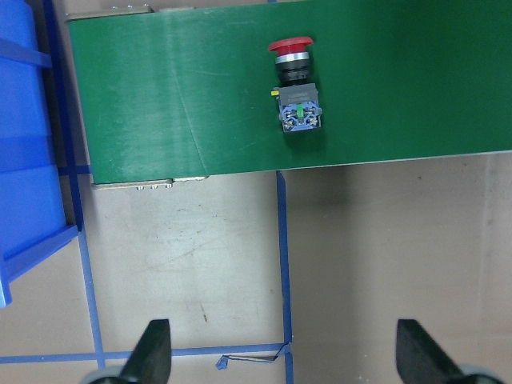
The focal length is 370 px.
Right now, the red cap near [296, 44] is two hundred fifty-six millimetres from the gripper tips.
